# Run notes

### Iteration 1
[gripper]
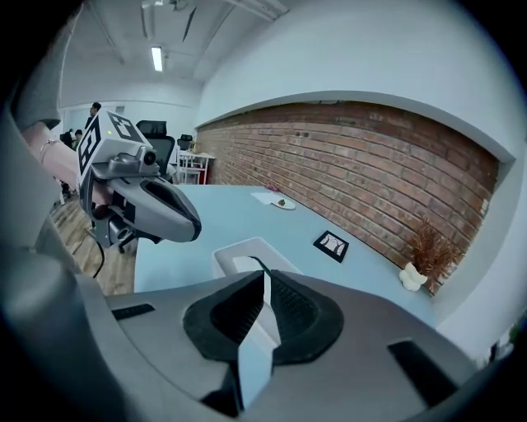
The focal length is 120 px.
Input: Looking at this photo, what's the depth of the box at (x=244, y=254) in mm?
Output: Around 233 mm.
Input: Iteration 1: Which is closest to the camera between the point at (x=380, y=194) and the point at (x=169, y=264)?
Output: Going with the point at (x=169, y=264).

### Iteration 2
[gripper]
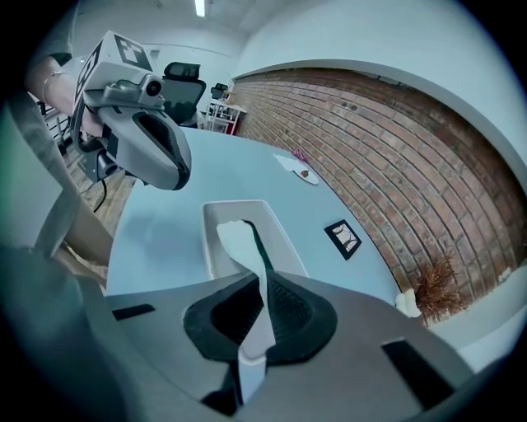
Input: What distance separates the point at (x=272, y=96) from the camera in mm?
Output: 1123 mm.
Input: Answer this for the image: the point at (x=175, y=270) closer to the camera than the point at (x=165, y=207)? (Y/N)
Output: Y
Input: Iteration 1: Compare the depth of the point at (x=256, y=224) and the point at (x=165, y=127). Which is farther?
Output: The point at (x=165, y=127) lies farther out.
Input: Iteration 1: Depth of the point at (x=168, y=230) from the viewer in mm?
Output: The depth is 101 mm.
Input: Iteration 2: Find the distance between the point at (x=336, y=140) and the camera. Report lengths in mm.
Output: Looks like 604 mm.
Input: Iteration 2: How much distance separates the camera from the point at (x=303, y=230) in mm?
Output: It's 325 mm away.
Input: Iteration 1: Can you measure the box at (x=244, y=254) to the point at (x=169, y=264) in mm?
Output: Approximately 174 mm.
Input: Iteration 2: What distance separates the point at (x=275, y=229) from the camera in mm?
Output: The camera is 206 mm from the point at (x=275, y=229).
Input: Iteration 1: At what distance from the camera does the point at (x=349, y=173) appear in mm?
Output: Estimated at 566 mm.
